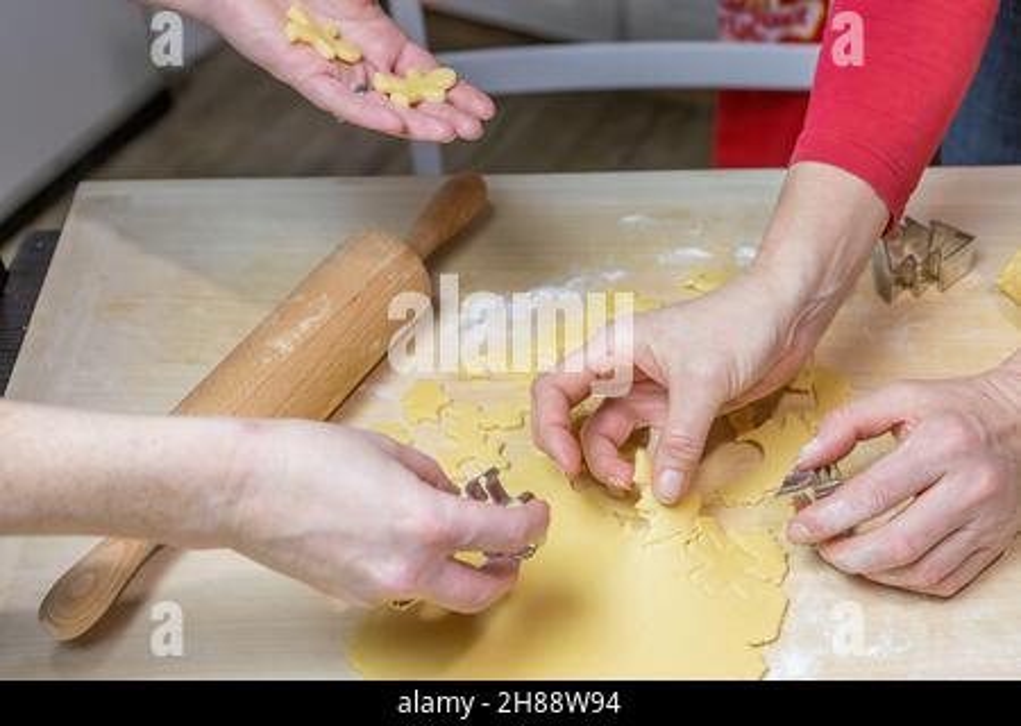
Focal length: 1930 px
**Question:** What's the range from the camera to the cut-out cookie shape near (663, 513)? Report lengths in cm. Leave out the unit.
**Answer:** 98.8

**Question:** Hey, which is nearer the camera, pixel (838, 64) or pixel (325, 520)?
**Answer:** pixel (325, 520)

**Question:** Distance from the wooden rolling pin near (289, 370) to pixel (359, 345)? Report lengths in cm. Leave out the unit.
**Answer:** 4.8

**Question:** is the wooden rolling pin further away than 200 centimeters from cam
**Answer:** No.

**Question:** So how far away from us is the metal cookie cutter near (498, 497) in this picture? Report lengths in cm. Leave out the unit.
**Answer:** 96.9

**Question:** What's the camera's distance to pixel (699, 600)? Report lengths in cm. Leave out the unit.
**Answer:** 95.3

